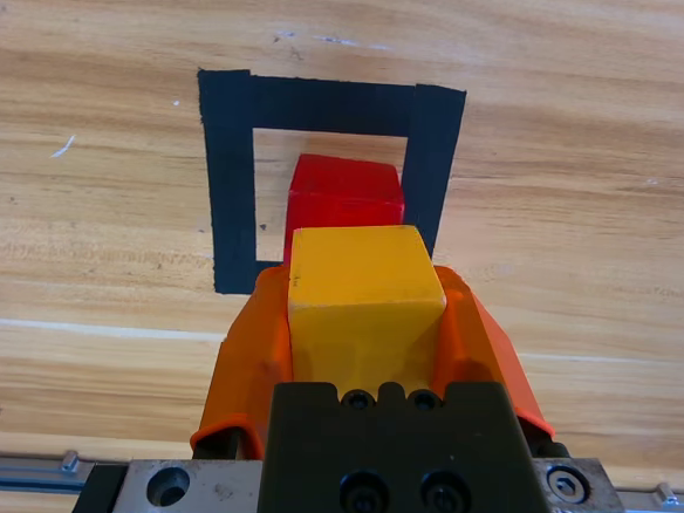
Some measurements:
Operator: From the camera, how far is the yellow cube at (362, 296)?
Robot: 11.6 centimetres.
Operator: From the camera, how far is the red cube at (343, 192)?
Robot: 15.5 centimetres.
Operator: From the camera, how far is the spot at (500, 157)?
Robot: 18.9 centimetres.
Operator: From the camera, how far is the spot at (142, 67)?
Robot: 17.2 centimetres.
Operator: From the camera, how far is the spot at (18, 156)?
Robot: 19.0 centimetres.
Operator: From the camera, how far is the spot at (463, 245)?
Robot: 21.1 centimetres.
